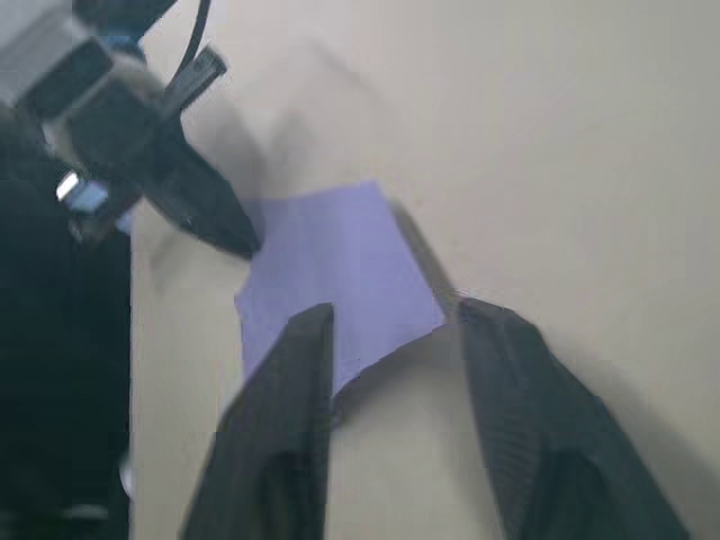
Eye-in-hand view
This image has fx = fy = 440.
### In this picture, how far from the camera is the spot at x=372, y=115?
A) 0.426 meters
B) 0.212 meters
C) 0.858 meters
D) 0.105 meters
B

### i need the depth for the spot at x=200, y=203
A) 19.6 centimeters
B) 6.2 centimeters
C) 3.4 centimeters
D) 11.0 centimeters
A

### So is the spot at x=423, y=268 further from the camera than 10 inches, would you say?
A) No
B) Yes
A

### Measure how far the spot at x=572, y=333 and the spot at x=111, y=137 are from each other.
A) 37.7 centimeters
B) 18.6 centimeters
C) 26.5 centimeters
B

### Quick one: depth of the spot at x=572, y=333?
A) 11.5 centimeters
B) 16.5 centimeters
A

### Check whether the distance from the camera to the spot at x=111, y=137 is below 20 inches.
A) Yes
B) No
A

